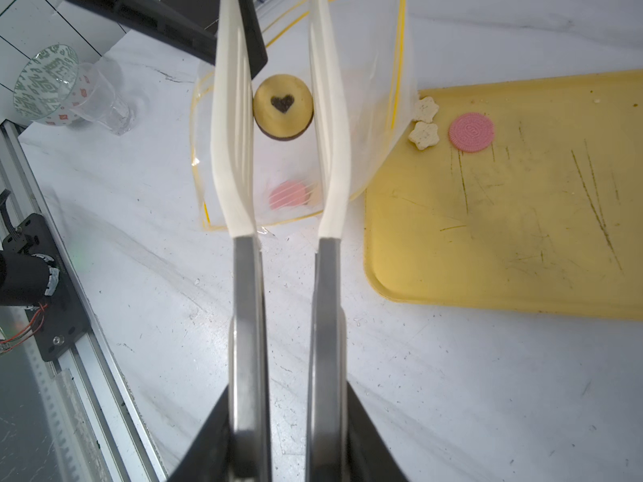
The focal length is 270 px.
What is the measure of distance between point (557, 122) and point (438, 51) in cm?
14.8

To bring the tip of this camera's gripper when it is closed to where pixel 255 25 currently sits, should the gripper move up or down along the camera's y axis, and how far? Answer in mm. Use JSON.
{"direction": "up", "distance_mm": 147}

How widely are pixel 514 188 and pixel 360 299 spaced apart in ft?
0.616

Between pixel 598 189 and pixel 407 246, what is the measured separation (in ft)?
0.596

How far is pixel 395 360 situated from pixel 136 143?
0.424 m

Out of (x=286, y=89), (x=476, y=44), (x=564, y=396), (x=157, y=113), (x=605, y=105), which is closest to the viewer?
(x=286, y=89)

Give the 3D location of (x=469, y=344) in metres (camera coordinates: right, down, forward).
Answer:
(0.136, 0.091, 0.273)

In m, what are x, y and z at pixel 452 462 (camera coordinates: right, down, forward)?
(0.112, 0.181, 0.252)

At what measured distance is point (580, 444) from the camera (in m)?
0.250

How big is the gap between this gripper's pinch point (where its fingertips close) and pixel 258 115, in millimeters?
124

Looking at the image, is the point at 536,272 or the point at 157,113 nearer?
the point at 536,272

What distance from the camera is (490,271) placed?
0.285 meters

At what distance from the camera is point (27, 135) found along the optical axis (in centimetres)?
38.9

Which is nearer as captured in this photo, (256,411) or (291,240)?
(256,411)

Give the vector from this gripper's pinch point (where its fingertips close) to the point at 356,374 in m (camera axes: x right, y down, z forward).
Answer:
(0.044, 0.072, 0.180)

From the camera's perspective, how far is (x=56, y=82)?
0.358 m

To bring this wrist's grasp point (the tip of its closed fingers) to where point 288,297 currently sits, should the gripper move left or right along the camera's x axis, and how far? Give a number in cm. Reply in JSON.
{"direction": "left", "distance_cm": 2.7}

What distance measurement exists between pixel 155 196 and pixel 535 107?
456 mm

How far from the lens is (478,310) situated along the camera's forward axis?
0.279 m

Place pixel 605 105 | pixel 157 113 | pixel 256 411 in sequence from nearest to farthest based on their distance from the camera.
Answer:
pixel 256 411
pixel 605 105
pixel 157 113

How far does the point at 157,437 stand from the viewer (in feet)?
0.899

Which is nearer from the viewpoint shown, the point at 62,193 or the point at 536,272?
the point at 536,272

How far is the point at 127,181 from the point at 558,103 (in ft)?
1.714

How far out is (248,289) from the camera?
70 mm

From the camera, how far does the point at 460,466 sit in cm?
25.1

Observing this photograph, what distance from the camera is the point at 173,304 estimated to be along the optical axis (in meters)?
0.305

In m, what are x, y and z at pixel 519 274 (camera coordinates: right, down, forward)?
(0.185, 0.030, 0.282)
